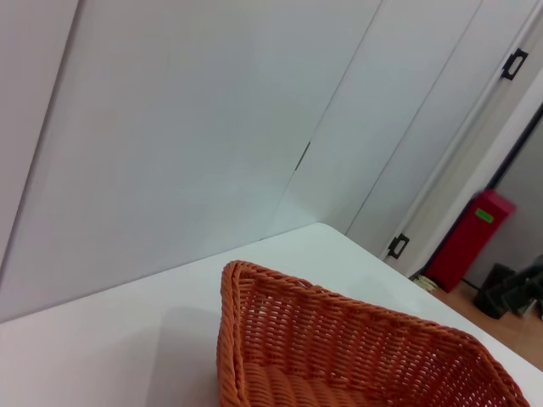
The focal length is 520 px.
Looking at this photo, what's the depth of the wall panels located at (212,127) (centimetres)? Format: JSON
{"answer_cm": 49.9}
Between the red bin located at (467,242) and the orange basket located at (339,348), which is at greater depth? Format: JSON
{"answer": "red bin"}
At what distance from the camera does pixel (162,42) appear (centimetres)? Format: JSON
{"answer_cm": 38.7}
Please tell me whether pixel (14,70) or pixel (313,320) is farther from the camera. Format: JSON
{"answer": "pixel (313,320)"}
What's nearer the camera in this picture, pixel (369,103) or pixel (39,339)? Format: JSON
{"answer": "pixel (39,339)"}
